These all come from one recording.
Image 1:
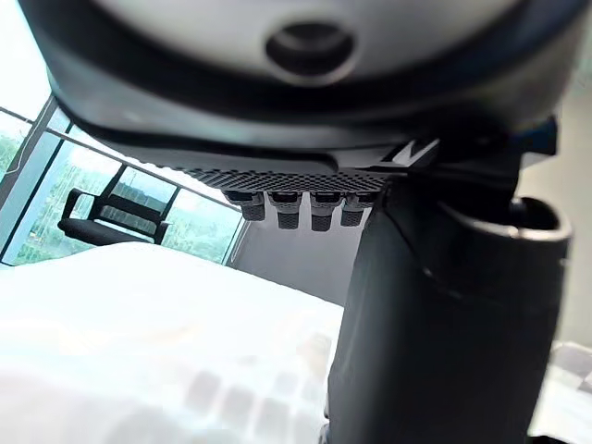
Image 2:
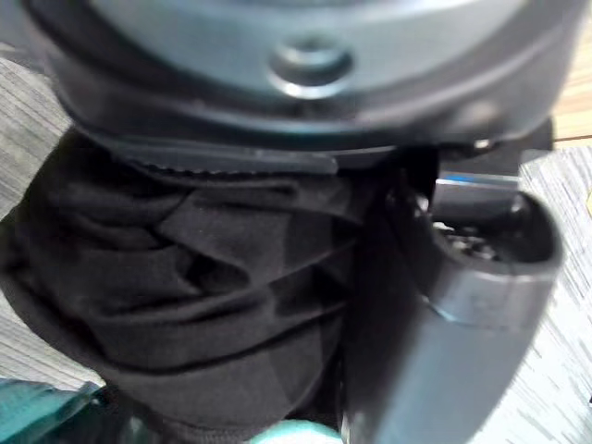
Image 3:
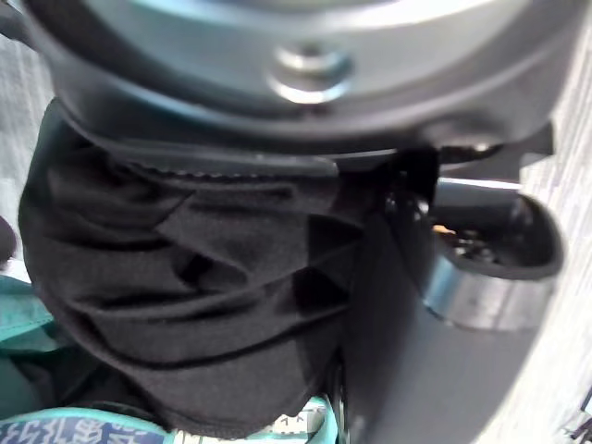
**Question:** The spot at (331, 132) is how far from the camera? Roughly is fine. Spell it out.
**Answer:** six centimetres

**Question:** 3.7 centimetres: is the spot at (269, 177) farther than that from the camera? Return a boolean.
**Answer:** true

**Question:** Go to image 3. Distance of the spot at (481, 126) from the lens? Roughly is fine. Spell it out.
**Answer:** five centimetres

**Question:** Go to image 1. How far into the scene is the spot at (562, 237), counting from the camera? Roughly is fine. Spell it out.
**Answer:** five centimetres

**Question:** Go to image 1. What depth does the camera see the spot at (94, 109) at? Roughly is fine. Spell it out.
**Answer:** five centimetres

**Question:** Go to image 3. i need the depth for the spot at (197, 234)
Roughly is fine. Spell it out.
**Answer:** seven centimetres

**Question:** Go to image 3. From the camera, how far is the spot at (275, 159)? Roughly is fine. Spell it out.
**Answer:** six centimetres

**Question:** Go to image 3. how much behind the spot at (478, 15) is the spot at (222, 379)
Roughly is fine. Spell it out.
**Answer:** five centimetres

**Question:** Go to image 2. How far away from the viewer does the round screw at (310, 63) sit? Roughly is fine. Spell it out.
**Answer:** five centimetres

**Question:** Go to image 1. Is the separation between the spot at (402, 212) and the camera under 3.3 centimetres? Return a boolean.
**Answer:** false

